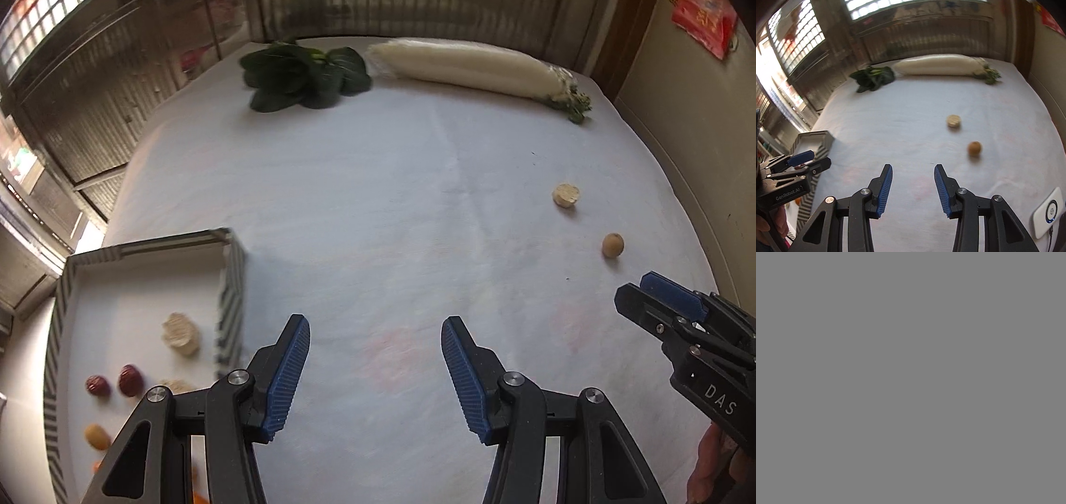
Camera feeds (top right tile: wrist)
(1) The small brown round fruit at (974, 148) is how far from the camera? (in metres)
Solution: about 0.174 m
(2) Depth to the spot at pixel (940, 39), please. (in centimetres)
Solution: about 44.3 cm
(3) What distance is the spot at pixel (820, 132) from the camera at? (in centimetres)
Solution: about 28.8 cm
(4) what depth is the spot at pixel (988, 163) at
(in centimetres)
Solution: about 16.8 cm
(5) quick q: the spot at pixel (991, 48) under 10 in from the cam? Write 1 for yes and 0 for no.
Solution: 0
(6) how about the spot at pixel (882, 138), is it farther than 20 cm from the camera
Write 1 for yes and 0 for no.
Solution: 1
